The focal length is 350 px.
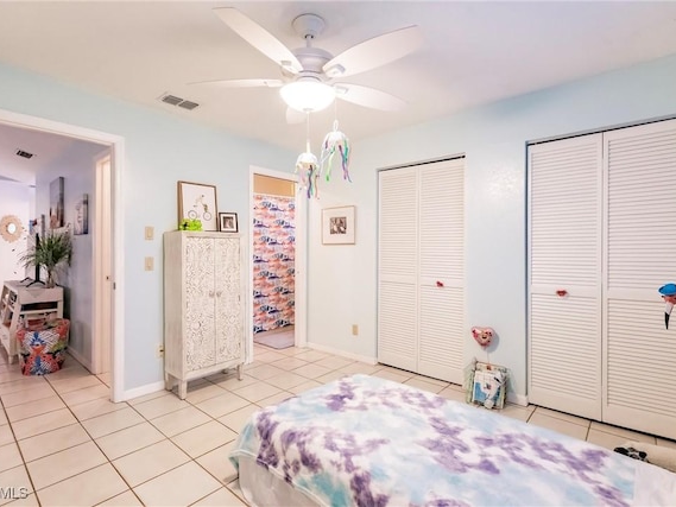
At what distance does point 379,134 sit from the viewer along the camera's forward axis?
3770mm

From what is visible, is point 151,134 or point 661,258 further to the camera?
point 151,134

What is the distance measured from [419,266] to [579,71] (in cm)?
194

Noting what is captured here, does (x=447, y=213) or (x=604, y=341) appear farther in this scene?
(x=447, y=213)

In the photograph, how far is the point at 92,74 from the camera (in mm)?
2404

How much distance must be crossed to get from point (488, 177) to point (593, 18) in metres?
1.30

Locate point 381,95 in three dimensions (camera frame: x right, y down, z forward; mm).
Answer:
(233, -849, 1904)

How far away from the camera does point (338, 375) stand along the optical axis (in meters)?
3.54

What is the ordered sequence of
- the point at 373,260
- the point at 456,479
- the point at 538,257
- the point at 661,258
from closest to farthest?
the point at 456,479, the point at 661,258, the point at 538,257, the point at 373,260

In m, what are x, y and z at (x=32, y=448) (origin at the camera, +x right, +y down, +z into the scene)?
(-1.92, 1.22, 2.14)

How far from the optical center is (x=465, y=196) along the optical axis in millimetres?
3210

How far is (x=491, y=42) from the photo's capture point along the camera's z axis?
2.10 meters

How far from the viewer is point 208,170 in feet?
11.4

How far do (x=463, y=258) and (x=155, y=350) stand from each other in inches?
115

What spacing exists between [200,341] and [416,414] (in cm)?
208

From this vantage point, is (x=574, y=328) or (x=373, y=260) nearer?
(x=574, y=328)

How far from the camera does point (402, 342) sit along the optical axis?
12.1 ft

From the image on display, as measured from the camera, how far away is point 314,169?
7.43ft

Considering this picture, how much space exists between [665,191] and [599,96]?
79cm

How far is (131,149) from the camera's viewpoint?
2.93 m

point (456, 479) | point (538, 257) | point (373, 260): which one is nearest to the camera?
point (456, 479)

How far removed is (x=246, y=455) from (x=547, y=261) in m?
2.56

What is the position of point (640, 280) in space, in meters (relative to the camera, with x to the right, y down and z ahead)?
(2.07, 0.19, 2.50)
